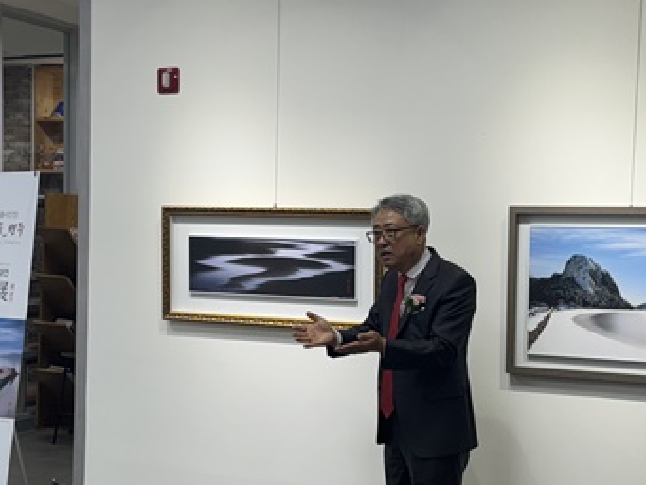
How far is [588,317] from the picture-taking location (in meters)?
4.78

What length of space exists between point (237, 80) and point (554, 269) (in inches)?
72.8

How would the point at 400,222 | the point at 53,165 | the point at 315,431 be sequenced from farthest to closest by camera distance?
the point at 53,165, the point at 315,431, the point at 400,222

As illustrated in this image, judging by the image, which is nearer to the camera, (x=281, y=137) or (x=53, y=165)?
(x=281, y=137)

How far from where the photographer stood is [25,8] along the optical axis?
9.33 meters

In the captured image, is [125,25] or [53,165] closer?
[125,25]

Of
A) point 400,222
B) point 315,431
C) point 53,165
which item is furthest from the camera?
point 53,165

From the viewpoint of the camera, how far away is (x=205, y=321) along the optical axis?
562 cm

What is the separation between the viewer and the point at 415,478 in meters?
4.47

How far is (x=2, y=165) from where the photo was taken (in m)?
9.39

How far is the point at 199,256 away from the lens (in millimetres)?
5663

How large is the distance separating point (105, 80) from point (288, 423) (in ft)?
6.70

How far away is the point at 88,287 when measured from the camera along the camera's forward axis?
5.97 metres

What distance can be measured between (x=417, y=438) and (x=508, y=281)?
899 millimetres

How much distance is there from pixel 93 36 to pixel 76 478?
2352 millimetres

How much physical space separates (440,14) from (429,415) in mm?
1848

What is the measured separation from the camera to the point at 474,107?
5.03 meters

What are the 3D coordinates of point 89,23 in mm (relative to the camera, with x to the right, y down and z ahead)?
(-1226, -1149, 5945)

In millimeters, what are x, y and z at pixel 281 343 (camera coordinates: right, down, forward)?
(-205, 499, 5480)

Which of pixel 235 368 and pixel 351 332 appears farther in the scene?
pixel 235 368

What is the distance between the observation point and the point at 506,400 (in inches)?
195

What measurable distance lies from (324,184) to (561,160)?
1.15 m

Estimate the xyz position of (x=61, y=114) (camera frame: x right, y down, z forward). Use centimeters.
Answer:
(-222, -108, 954)
